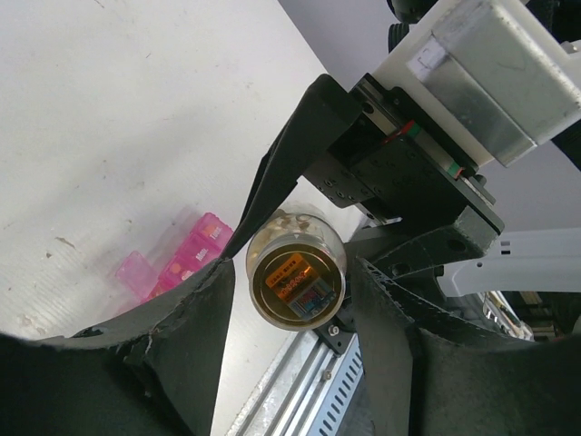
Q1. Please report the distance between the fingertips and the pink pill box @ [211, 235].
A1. 23.0 centimetres

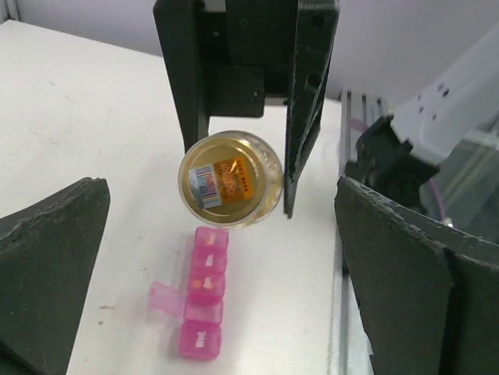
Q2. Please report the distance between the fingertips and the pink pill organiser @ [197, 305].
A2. 29.3 centimetres

